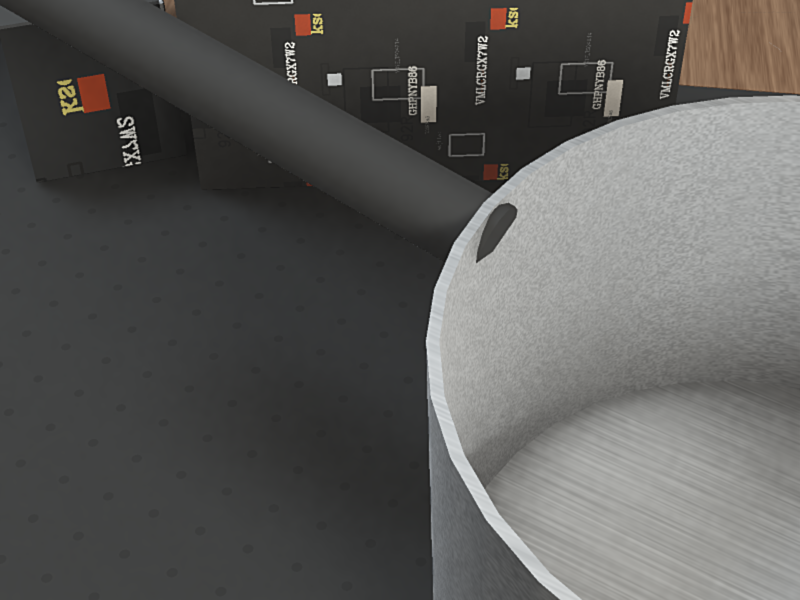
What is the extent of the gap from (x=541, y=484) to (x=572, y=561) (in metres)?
0.030

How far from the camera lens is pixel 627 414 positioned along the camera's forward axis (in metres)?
0.432

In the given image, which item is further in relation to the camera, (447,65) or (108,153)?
(108,153)

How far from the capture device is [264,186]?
52.4 cm

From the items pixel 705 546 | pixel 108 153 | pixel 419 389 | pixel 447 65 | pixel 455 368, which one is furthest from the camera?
pixel 108 153

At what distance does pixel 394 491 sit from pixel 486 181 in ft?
0.524

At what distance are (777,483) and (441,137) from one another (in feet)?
0.612

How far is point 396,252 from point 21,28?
16.0 cm

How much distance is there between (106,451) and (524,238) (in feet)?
0.525

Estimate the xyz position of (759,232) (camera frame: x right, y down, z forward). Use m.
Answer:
(0.109, -0.020, 0.399)

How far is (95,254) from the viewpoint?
0.497 m

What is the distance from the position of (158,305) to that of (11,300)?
54mm

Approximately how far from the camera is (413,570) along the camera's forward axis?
0.393 metres

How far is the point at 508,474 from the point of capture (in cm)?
41.4

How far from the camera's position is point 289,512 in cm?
40.9

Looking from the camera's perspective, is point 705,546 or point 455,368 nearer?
point 455,368

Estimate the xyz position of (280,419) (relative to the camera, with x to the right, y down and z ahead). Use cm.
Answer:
(-4.0, 4.0, 43.7)

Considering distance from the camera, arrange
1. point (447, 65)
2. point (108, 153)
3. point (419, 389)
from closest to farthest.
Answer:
point (419, 389), point (447, 65), point (108, 153)

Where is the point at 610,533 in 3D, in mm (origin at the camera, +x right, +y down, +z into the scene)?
(63, 70, 398)

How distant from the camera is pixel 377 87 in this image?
19.44 inches

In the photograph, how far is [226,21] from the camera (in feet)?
1.546

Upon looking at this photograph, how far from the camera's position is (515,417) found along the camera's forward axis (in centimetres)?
40.7

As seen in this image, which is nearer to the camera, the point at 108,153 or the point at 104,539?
the point at 104,539
